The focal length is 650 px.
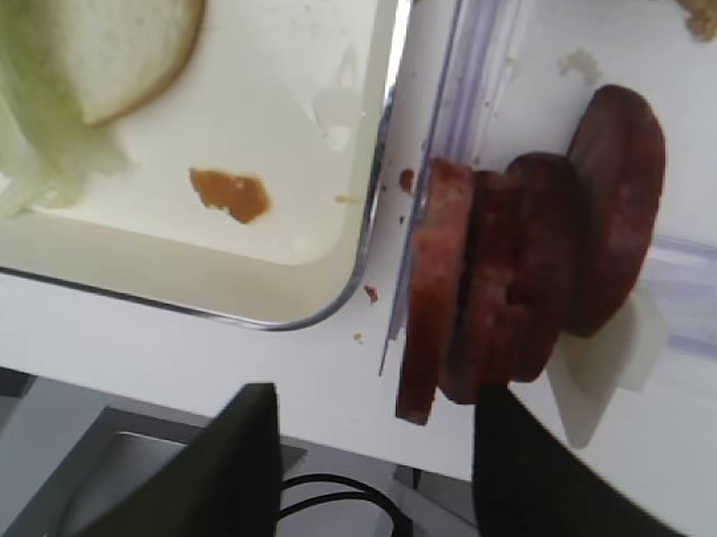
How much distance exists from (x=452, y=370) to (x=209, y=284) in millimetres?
86

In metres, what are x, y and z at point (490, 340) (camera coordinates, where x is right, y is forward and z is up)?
(0.029, 0.144, -0.016)

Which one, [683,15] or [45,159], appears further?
[45,159]

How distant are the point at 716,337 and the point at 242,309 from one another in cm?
14.4

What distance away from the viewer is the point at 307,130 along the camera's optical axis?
0.190 m

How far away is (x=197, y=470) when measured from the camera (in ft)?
0.290

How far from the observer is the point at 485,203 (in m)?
0.147

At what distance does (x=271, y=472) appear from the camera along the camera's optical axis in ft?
0.368

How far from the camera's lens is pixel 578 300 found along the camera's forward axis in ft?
0.465

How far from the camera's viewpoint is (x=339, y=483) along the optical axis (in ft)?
1.358

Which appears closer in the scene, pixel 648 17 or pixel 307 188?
pixel 648 17

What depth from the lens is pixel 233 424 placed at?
101mm

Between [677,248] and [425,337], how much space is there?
100mm

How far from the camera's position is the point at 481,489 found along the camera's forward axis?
0.112m

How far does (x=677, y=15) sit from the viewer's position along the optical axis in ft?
0.535

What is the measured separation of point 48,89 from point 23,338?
0.110 metres

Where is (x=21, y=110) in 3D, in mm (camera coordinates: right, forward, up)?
(-89, 176, 42)

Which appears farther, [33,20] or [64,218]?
[64,218]

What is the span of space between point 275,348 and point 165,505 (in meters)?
0.149

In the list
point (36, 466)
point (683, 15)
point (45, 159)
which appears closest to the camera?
point (683, 15)

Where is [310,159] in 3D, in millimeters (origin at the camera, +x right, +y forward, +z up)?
(-15, 194, 33)

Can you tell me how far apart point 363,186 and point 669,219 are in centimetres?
8.9

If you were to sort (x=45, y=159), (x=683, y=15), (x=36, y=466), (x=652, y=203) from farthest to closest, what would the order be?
(x=36, y=466)
(x=45, y=159)
(x=683, y=15)
(x=652, y=203)
